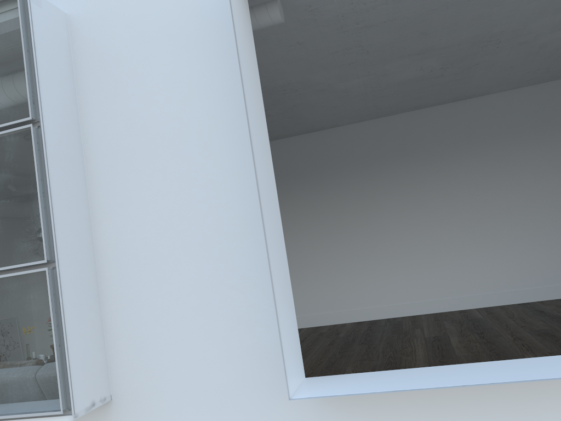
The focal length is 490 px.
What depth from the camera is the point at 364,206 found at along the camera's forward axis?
7.96 meters

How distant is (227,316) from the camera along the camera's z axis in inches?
105

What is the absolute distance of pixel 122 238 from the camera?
286 centimetres

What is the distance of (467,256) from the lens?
7.52 metres

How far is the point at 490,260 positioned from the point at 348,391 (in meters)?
6.00

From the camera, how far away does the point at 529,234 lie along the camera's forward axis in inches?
288

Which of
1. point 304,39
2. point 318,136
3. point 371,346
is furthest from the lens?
point 318,136

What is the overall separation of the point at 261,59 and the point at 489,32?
243 centimetres

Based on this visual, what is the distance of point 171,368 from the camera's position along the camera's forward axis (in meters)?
2.74

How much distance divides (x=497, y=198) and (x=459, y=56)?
2680 millimetres

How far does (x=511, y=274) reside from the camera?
7.35m

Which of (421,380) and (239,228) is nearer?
(421,380)

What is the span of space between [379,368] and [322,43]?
3.24 m

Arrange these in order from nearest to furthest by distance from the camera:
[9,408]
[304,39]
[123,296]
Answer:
[123,296] < [304,39] < [9,408]

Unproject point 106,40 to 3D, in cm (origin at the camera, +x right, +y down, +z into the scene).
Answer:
(-106, -103, 296)

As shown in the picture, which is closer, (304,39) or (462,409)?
(462,409)

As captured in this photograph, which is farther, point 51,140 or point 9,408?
point 9,408

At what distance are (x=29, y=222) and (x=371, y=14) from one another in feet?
58.0

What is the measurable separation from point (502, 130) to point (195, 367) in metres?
6.52

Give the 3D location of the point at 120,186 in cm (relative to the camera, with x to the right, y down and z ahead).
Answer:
(-95, -14, 288)

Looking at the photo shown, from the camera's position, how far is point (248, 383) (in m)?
2.62

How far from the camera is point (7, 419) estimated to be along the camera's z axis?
261cm

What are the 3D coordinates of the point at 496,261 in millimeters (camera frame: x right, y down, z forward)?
(3290, 773, 7414)
